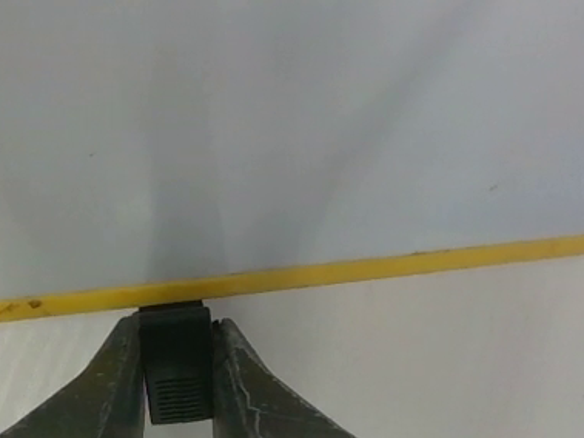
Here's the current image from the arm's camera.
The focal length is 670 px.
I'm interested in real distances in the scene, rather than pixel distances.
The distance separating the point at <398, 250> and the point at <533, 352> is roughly 4.4 cm.
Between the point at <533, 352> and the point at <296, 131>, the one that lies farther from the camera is the point at <533, 352>.
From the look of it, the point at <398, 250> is 17.3 cm from the camera.
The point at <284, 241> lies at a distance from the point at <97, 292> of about 4.5 cm.
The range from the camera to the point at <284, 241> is 15.8 cm.
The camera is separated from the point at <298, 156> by 14.1 cm.
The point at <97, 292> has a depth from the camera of 15.0 cm.
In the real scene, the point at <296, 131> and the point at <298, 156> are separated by 0.6 cm, point to point.
